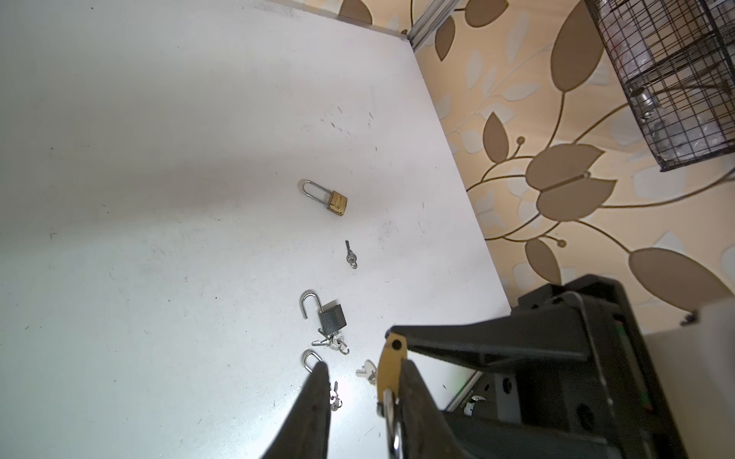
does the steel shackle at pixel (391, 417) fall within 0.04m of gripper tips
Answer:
yes
